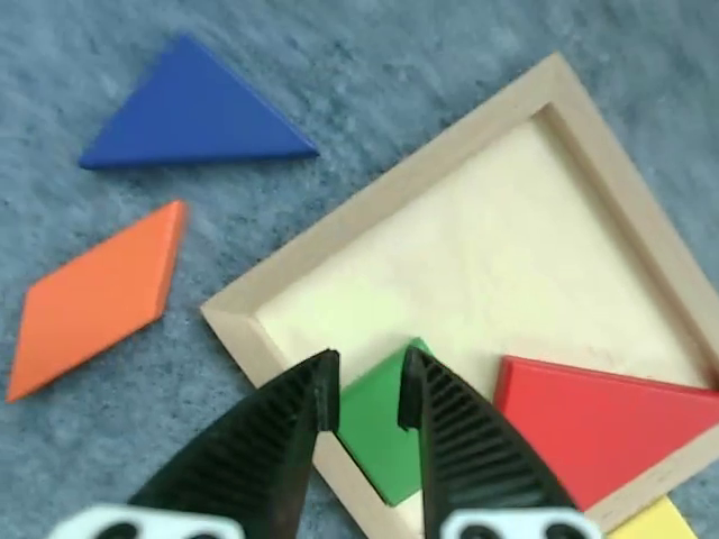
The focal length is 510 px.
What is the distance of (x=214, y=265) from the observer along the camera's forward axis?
0.148m

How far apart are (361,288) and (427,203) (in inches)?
1.23

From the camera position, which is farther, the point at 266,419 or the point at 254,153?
the point at 254,153

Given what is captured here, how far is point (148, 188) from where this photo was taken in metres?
0.147

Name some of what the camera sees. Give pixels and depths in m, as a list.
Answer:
- red triangle (595, 416): 0.143 m

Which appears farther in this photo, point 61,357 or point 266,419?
point 61,357

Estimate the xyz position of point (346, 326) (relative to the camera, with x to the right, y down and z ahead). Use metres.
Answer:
(-0.008, 0.017, 0.149)

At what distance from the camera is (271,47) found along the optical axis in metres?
0.144

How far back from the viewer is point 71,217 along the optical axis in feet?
0.482

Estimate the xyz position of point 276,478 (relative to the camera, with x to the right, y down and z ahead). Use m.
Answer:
(-0.016, 0.034, 0.083)

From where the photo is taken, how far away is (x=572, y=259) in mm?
148

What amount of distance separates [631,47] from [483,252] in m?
0.072

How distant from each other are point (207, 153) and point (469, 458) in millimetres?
102

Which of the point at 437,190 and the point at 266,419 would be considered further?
the point at 437,190

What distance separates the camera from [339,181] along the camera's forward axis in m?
0.147

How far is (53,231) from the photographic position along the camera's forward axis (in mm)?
147

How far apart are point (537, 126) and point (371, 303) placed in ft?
0.228

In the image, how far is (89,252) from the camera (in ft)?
0.456
